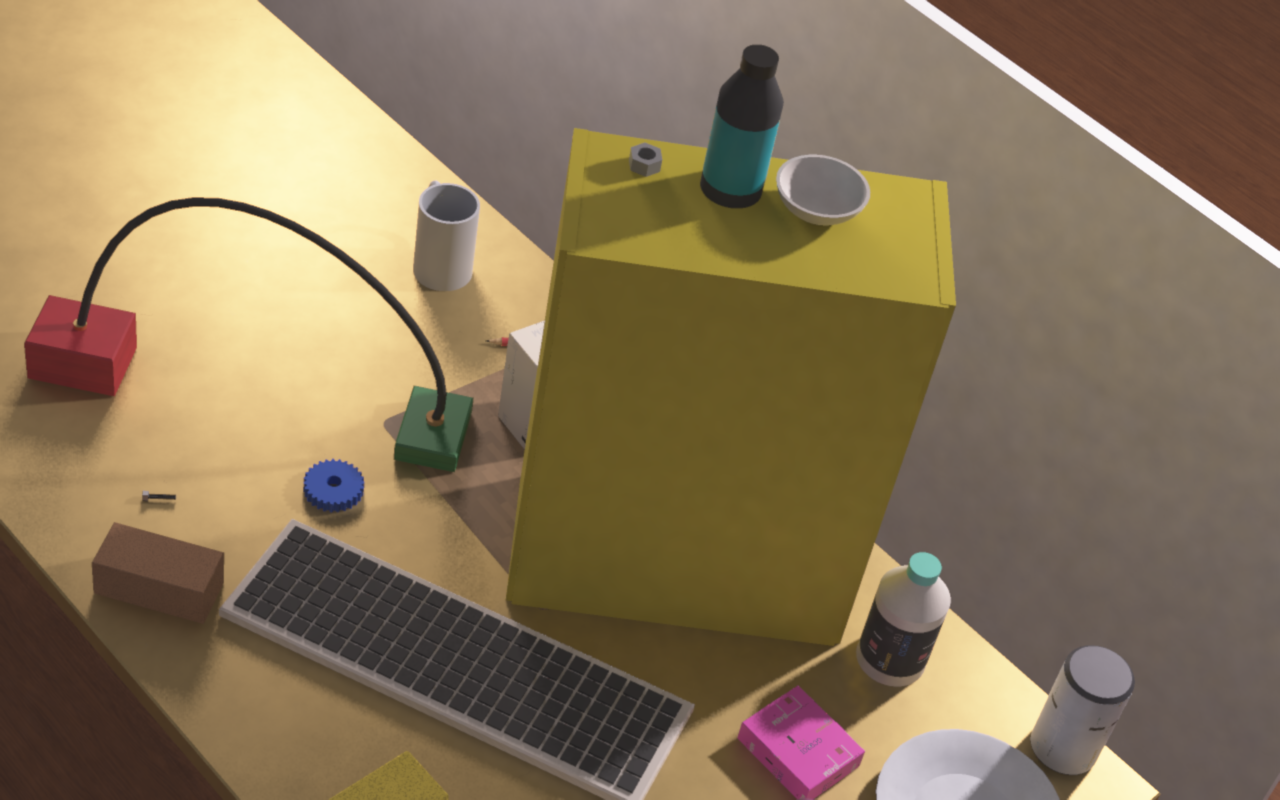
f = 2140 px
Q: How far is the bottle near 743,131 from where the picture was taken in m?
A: 1.75 m.
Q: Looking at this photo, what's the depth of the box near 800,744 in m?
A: Depth: 1.97 m.
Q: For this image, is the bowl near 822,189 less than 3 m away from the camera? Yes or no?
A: Yes
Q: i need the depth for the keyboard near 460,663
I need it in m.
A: The camera is 1.99 m from the keyboard near 460,663.
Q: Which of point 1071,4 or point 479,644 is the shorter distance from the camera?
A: It's point 479,644.
